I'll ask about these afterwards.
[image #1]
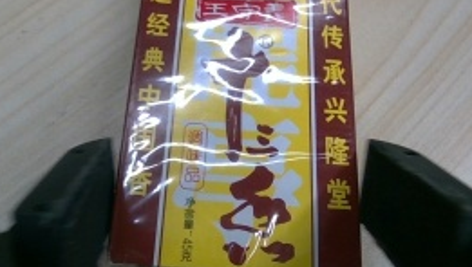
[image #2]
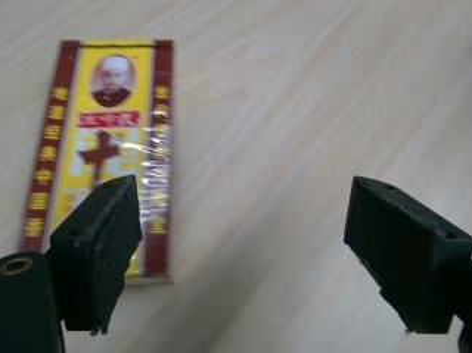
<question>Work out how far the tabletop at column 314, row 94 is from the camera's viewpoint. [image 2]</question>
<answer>The camera sees the tabletop at column 314, row 94 at a depth of 191 millimeters.</answer>
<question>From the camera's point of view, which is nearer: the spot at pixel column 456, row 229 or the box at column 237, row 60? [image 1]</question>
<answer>Out of the spot at pixel column 456, row 229 and the box at column 237, row 60, closest to the camera is the spot at pixel column 456, row 229.</answer>
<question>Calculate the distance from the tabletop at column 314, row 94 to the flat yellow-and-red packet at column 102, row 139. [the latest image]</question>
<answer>The tabletop at column 314, row 94 and the flat yellow-and-red packet at column 102, row 139 sit about 122 millimeters from each other.</answer>
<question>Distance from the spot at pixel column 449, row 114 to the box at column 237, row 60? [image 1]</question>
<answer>The straight-line distance between the box at column 237, row 60 and the spot at pixel column 449, row 114 is 76 millimeters.</answer>
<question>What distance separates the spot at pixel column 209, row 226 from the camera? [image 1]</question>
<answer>The camera depth at the spot at pixel column 209, row 226 is 93 millimeters.</answer>
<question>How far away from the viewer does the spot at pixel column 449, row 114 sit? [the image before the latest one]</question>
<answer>The spot at pixel column 449, row 114 appears at a camera distance of 134 millimeters.</answer>
